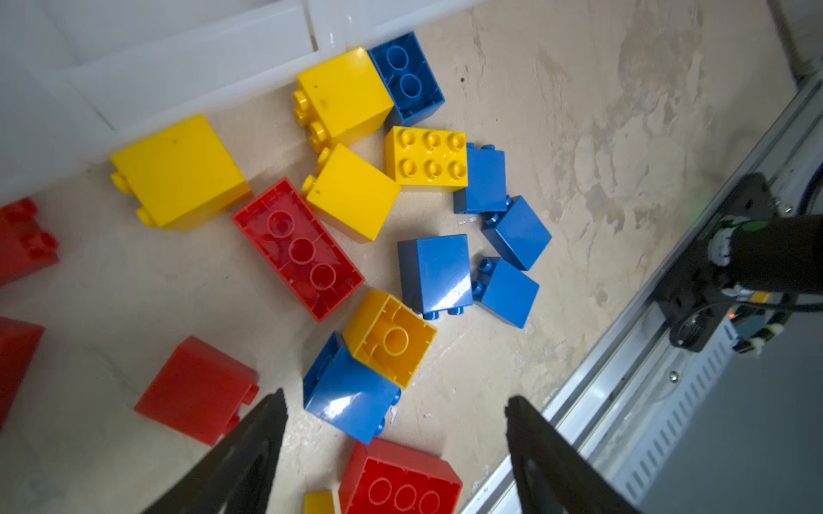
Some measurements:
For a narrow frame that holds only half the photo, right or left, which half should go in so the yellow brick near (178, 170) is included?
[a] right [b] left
[b]
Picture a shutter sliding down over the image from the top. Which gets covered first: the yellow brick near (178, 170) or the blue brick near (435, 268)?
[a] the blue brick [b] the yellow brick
[b]
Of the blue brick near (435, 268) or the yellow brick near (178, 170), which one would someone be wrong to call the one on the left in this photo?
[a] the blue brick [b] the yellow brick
[a]
